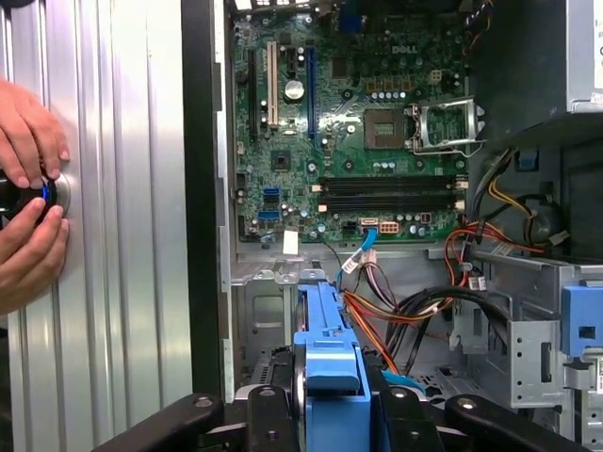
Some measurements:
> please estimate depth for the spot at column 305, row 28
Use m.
0.393 metres, roughly.
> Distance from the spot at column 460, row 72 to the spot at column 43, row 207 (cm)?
I'd say 46.1 centimetres.
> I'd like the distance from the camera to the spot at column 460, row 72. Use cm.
That's 39.0 centimetres.
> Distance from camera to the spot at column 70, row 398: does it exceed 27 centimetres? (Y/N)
Y.
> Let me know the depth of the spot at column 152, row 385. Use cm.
It's roughly 42.3 centimetres from the lens.
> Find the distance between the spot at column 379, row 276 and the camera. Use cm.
Estimated at 40.6 centimetres.
